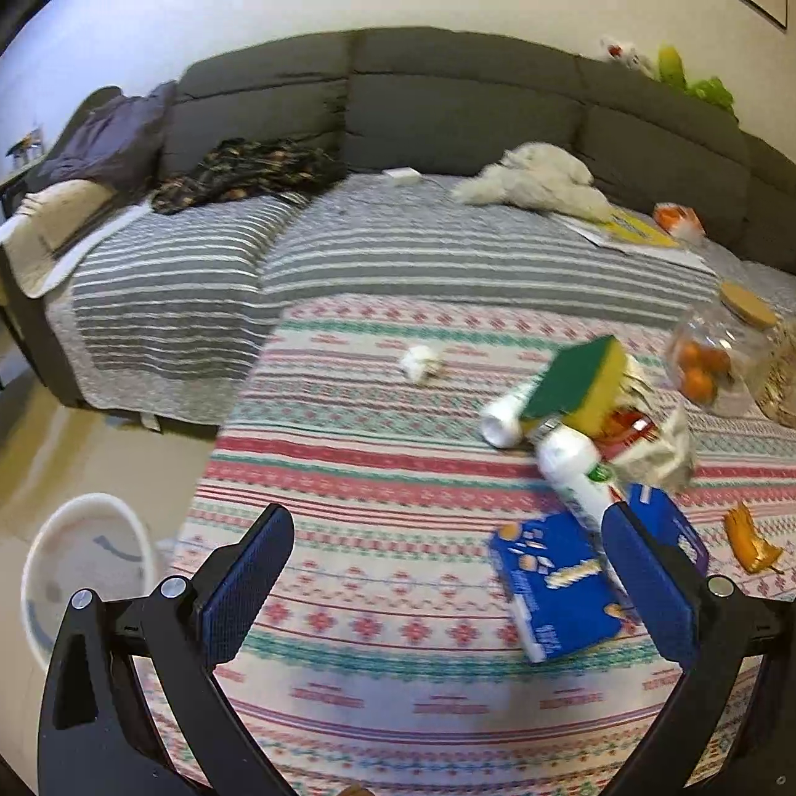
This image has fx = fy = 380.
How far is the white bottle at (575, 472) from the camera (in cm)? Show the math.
Real span ~ 3.6 cm
Endpoints: (553, 490), (600, 454)
Apparent span = sqrt((600 - 553)**2 + (490 - 454)**2) = 59 px
Depth = focal length * real span / apparent span = 380 * 3.6 / 59 = 23.2 cm
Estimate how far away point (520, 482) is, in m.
0.280
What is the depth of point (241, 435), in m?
0.281
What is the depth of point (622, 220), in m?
0.641
